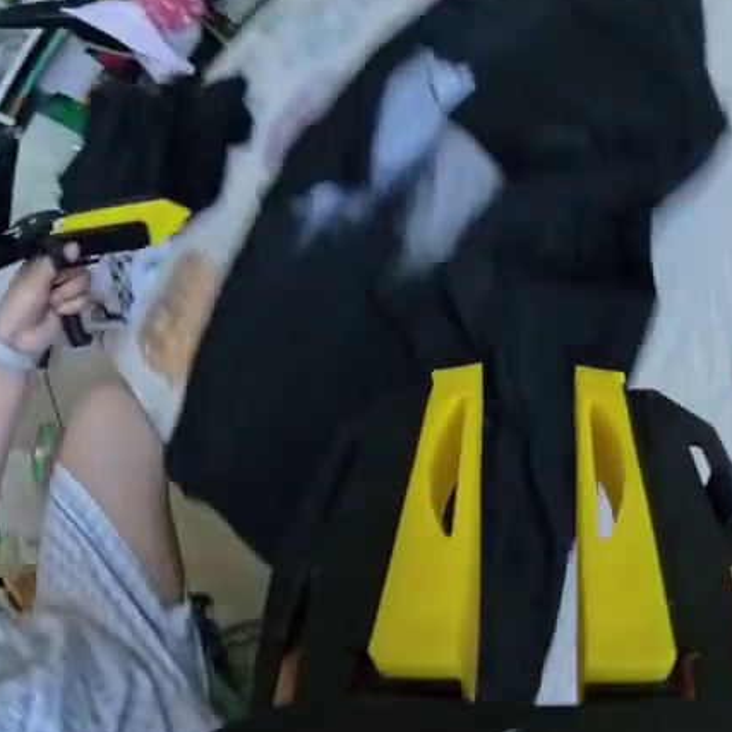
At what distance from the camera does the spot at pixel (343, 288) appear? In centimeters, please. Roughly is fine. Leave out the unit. 40
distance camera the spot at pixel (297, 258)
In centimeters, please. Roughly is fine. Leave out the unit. 45
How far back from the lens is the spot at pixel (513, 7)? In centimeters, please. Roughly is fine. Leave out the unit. 36
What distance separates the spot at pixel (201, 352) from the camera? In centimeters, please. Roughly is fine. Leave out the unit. 53
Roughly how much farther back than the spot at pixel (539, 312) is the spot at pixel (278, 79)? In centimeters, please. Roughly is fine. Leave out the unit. 35
